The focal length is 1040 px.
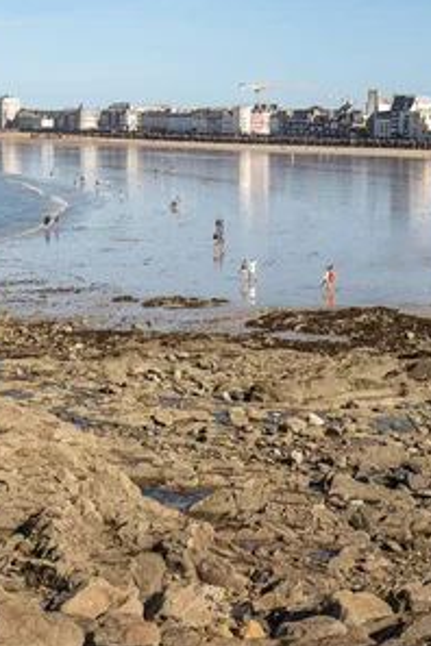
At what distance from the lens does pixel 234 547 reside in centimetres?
1077

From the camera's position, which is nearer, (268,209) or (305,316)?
(305,316)

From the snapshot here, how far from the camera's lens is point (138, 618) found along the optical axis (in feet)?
28.2

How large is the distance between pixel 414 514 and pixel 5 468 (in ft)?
16.0

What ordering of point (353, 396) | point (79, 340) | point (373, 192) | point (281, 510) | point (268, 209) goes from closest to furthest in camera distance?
point (281, 510) → point (353, 396) → point (79, 340) → point (268, 209) → point (373, 192)

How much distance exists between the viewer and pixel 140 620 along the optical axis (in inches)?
335

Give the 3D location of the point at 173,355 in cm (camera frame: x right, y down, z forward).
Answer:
(-84, 64, 2049)

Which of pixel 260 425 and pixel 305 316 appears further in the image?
pixel 305 316

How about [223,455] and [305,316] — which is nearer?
[223,455]

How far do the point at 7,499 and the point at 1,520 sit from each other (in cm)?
63

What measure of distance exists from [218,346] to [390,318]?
5773 millimetres

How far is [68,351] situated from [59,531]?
35.4 ft

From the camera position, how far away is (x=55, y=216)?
52.6 m

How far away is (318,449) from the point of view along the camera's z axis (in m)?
14.2

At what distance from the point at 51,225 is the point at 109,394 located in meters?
32.5

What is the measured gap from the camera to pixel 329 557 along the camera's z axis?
10.6m

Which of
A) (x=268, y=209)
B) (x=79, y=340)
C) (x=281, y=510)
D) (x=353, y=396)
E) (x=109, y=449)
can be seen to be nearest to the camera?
(x=281, y=510)

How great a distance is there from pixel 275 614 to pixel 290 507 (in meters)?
2.92

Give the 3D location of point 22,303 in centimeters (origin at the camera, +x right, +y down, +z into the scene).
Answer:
(-520, -53, 2788)

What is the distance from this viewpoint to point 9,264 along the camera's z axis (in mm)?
35743

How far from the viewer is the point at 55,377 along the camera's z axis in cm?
1851

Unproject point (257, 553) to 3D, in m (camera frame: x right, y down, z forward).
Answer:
(0.42, 2.30, 10.62)

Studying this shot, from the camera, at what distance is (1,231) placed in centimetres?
4652
